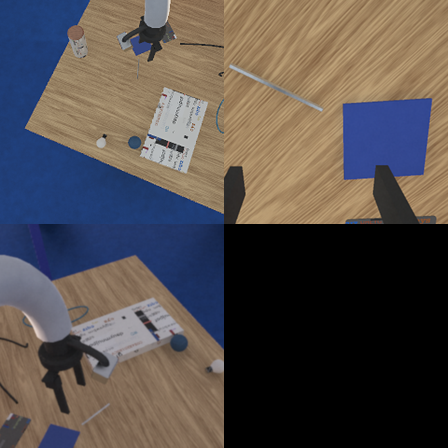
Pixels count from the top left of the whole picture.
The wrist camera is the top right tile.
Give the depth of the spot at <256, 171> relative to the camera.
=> 20.3 cm
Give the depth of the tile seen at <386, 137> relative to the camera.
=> 20.4 cm
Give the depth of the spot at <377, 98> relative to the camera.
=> 19.4 cm
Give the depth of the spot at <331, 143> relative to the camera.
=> 20.3 cm
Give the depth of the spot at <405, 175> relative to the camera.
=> 21.9 cm
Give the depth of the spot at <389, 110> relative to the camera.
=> 19.6 cm
